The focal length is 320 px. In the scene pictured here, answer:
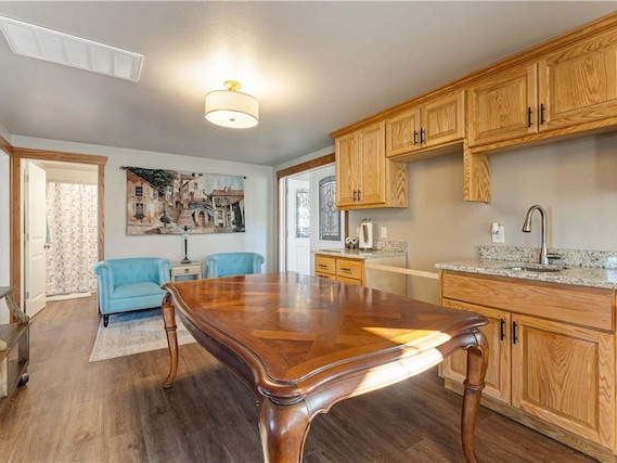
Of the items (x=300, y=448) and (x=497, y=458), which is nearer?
(x=300, y=448)

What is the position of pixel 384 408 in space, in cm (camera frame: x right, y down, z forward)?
(49, 113, 201)

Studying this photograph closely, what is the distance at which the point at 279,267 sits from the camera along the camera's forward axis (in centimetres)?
572

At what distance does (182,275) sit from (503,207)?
14.1 ft

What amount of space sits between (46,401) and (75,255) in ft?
13.7

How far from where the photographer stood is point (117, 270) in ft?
14.1

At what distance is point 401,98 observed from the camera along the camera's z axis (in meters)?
2.70

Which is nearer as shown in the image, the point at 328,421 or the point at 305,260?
the point at 328,421

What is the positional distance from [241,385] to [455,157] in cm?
253

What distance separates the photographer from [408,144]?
2.78 metres

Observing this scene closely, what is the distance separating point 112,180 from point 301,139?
2.74 m

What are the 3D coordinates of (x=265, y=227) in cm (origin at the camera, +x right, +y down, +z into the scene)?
(-78, -8, 582)

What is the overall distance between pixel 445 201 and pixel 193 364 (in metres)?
2.61

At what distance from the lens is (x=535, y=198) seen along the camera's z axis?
7.11 feet

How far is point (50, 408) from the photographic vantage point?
208 centimetres

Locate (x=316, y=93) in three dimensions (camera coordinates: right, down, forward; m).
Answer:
(0.07, -1.15, 2.64)

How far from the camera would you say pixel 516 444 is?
164cm

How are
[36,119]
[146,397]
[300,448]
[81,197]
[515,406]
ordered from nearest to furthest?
[300,448] → [515,406] → [146,397] → [36,119] → [81,197]

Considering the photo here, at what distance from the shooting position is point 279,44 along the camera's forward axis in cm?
194

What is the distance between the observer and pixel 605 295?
143 cm

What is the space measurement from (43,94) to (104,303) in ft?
7.20

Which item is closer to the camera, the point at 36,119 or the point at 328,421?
the point at 328,421

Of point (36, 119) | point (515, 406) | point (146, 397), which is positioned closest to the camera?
point (515, 406)
